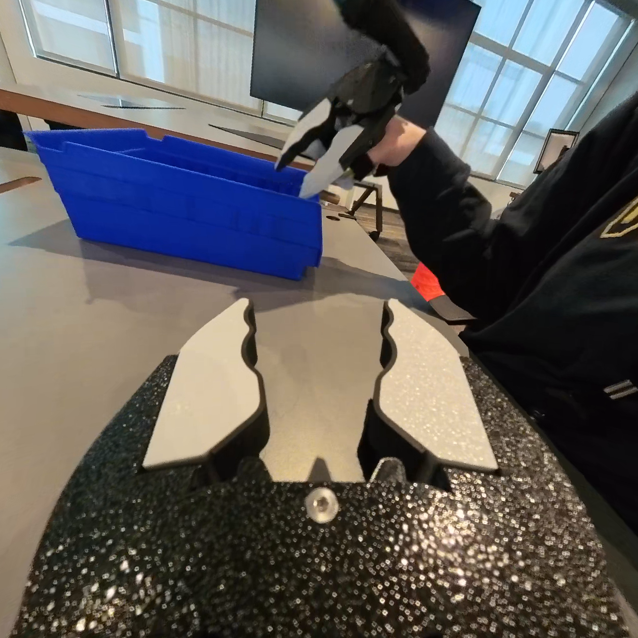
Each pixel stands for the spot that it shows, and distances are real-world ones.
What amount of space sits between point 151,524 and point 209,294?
0.26 meters

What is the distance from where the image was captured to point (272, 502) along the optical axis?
0.164ft

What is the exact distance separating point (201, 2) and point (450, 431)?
438.1 centimetres

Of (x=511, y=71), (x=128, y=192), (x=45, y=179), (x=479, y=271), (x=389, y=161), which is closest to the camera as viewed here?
(x=128, y=192)

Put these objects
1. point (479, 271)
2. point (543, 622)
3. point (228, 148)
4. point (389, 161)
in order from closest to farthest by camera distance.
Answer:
point (543, 622) < point (389, 161) < point (479, 271) < point (228, 148)

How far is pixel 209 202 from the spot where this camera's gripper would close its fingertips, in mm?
216

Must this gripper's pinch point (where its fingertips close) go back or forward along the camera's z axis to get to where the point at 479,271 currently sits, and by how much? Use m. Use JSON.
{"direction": "forward", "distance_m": 0.200}

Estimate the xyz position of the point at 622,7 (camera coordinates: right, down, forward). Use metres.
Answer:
(3.542, -3.636, 3.124)

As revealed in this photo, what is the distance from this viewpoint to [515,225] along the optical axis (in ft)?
1.03

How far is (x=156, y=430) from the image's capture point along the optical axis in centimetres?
6.6

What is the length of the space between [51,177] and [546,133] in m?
5.93

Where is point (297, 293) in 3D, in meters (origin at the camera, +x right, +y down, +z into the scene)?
(-0.026, -0.031, 0.328)

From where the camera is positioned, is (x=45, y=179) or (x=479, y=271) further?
(x=45, y=179)

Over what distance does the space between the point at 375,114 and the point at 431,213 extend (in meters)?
0.13

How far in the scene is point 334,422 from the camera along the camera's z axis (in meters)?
0.19

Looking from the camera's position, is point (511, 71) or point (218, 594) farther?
point (511, 71)

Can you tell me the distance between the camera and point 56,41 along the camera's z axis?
2680mm

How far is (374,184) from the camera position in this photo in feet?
9.28

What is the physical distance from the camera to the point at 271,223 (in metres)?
0.30

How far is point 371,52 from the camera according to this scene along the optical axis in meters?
2.12

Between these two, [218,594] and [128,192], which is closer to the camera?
[218,594]

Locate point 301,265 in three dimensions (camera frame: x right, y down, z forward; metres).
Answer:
(-0.021, -0.067, 0.335)

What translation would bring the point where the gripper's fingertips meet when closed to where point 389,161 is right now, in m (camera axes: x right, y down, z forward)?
(0.083, -0.177, 0.173)

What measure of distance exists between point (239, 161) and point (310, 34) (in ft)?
7.95

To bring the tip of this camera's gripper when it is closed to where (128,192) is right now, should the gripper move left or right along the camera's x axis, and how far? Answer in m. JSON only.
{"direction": "left", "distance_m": 0.199}

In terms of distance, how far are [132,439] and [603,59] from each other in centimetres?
610.3

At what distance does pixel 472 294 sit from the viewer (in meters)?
0.36
